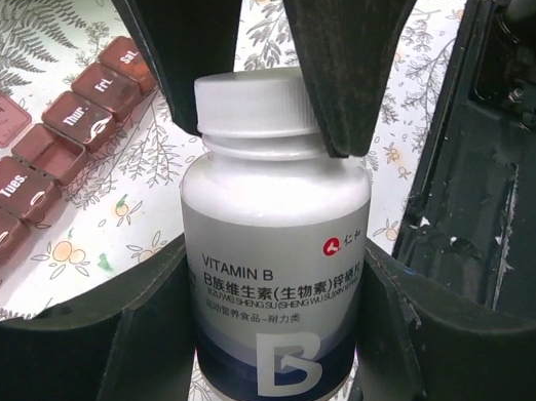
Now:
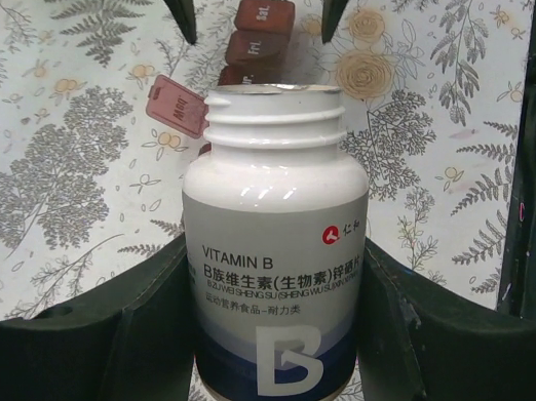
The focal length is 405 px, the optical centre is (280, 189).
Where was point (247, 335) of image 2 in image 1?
moved
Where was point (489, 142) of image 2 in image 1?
hidden
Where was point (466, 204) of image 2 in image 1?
hidden
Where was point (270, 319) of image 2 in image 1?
moved
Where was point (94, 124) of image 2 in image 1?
out of view
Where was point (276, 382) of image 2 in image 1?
moved
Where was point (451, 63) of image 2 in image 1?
hidden
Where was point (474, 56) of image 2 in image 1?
hidden
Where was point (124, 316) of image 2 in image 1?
on the gripper
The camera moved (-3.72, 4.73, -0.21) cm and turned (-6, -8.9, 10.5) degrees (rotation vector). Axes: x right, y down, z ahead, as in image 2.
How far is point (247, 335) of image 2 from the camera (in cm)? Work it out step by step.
Same point in image 1: it moved, so can't triangulate
Depth ≈ 9.8 cm
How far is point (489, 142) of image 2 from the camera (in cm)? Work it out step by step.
Same point in image 1: hidden, so can't triangulate
Depth ≈ 26.1 cm
